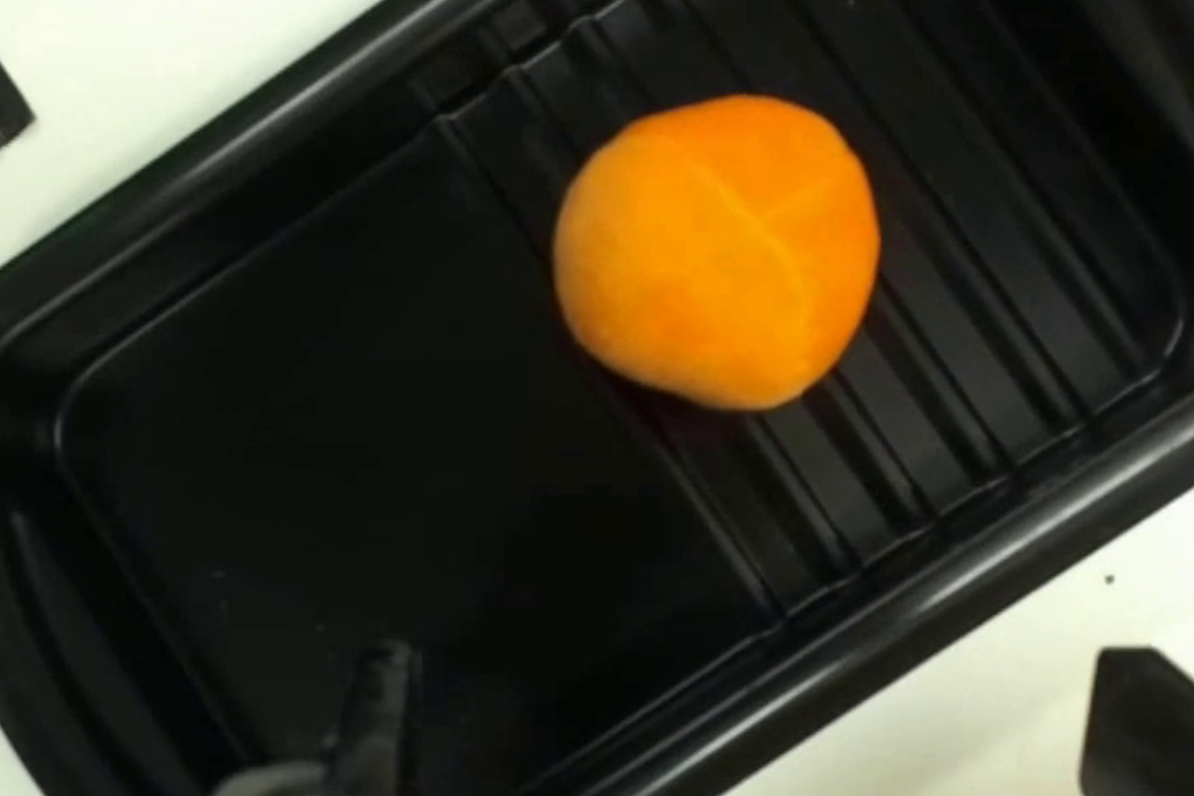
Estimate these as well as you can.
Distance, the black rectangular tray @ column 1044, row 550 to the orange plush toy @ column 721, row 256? 7.8 centimeters.
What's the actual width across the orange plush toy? 5.6 centimeters.
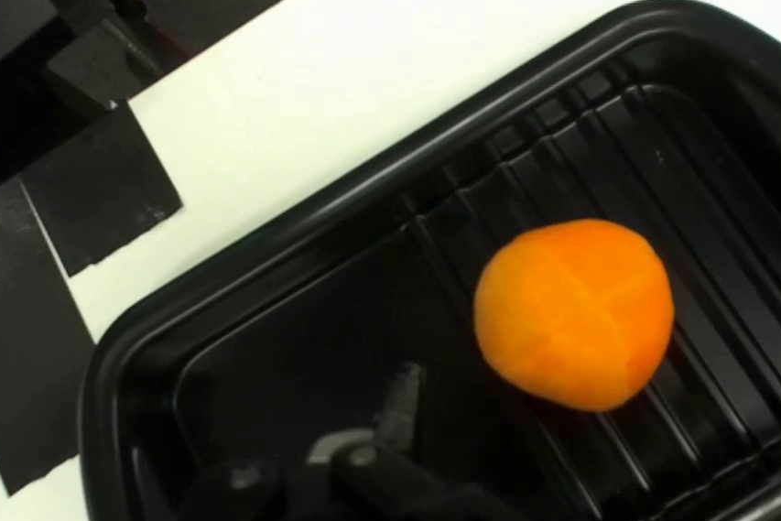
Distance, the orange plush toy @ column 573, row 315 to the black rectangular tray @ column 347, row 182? 8.3 centimeters.
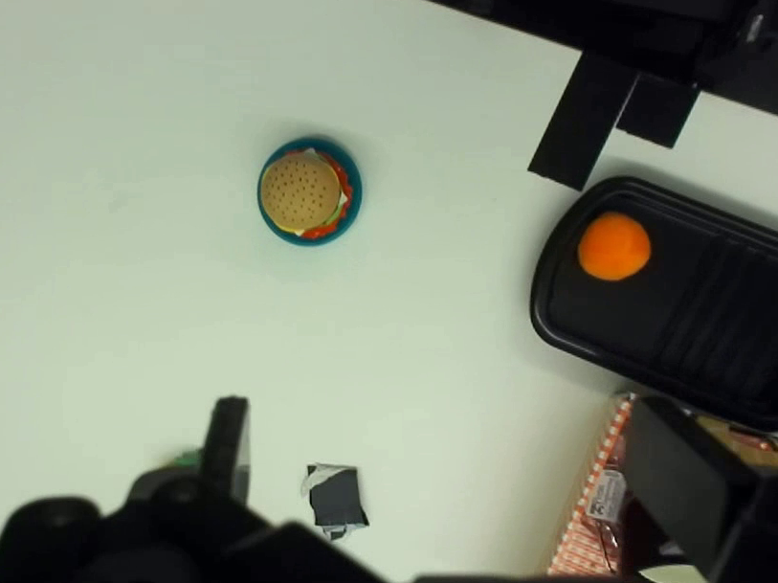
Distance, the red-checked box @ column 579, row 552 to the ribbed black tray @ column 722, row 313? 24.6 centimeters.
